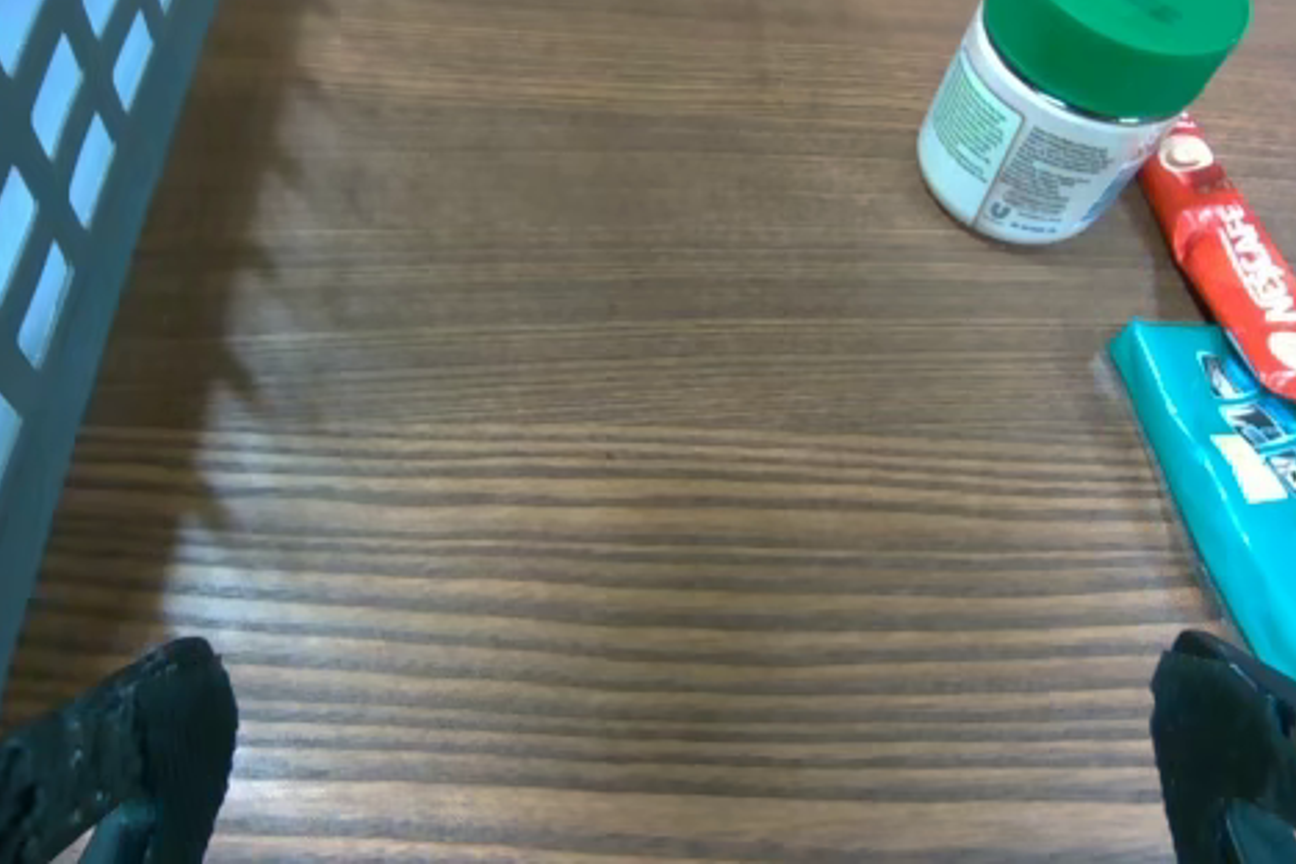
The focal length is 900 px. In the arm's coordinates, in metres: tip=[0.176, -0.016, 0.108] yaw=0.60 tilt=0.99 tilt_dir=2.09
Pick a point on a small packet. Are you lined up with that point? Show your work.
Small packet: at (1222, 245)
Where the gripper would land if lowered vertically: (623, 789)
Error right in the image ≈ 0.184 m
Error up in the image ≈ 0.163 m
Image right, in the arm's axes = (cos(yaw), sin(yaw)) = (cos(0.60), sin(0.60)) = (0.825, 0.565)
Image up, in the arm's axes = (-sin(yaw), cos(yaw)) = (-0.565, 0.825)
Move = error right * image right + error up * image up = 0.184 * (0.825, 0.565) + 0.163 * (-0.565, 0.825) = (0.060, 0.238) m
Goal = tip + move = (0.176, -0.016) + (0.060, 0.238) = (0.236, 0.222) m
Distance to move = sqrt(0.060^2 + 0.238^2) = 0.245 m
Lined up (within 0.02 m)? 0.245 >= 0.02, so no
